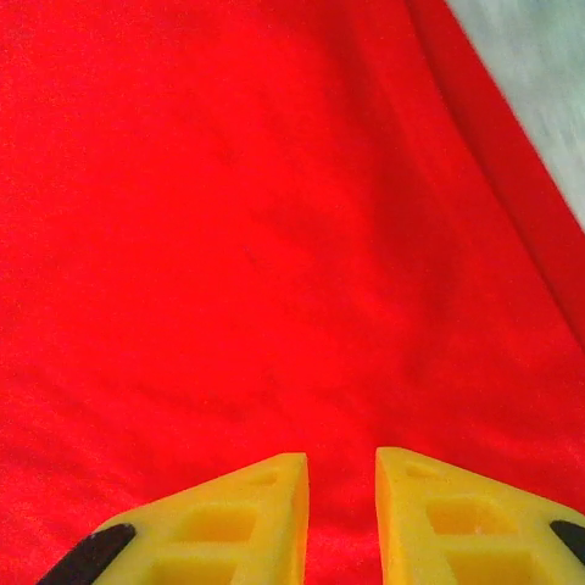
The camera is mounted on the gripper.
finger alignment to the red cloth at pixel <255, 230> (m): left: 0.033; up: 0.014
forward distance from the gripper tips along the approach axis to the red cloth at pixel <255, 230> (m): 0.111
